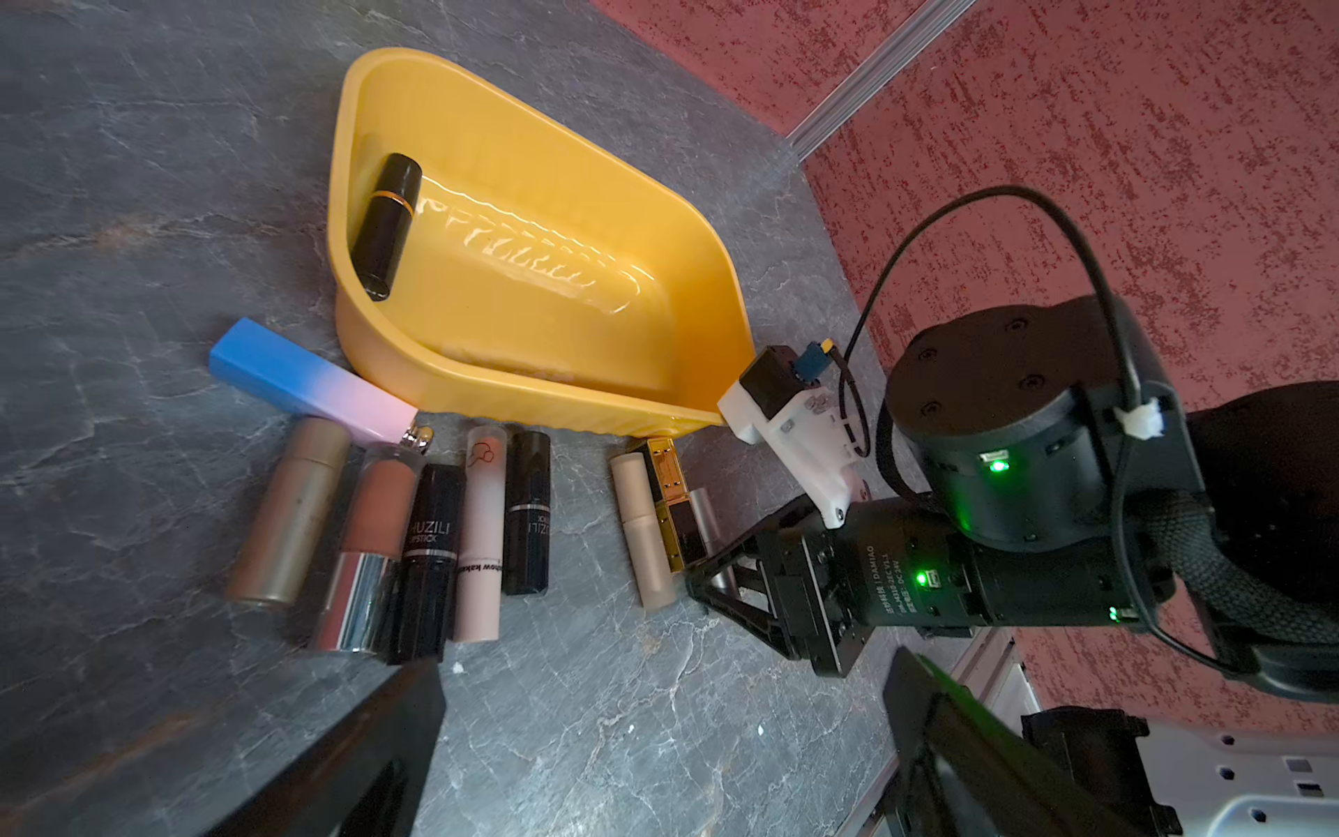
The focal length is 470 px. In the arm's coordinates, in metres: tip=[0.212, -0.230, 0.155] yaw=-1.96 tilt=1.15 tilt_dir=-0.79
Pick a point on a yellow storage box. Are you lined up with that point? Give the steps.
Yellow storage box: pixel (560, 312)
Spot straight below the gripper: (429, 696)
Offset right in the image ≈ 0.031 m
Offset up in the image ≈ 0.207 m
Image right, in the arm's axes = (cos(yaw), sin(yaw)) = (cos(-1.96), sin(-1.96)) = (-0.379, -0.925)
Image up, in the arm's axes = (-sin(yaw), cos(yaw)) = (0.925, -0.379)
Move = offset right × image right + offset up × image up = 0.031 × (-0.379, -0.925) + 0.207 × (0.925, -0.379) = (0.180, -0.107) m
Goal = tip + move = (0.212, -0.230) + (0.180, -0.107) = (0.392, -0.337) m
Length of the move = √(0.180² + (-0.107)²) = 0.209 m
Lined up (within 0.02 m)? 0.209 ≥ 0.02, so no
